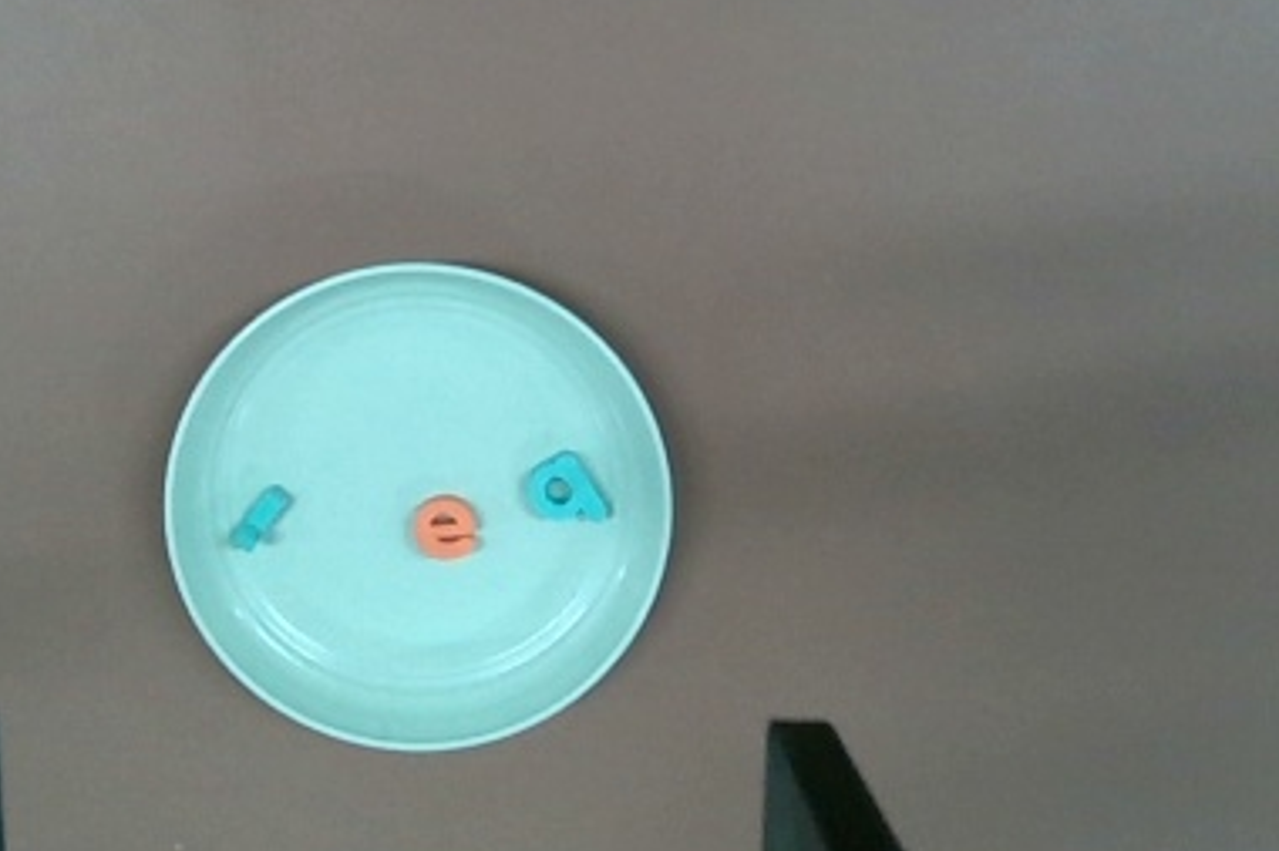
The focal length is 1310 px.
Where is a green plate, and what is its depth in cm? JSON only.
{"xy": [392, 388], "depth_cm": 52.2}
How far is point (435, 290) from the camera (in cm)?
51.1
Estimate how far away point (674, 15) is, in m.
0.504
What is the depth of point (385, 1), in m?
0.504
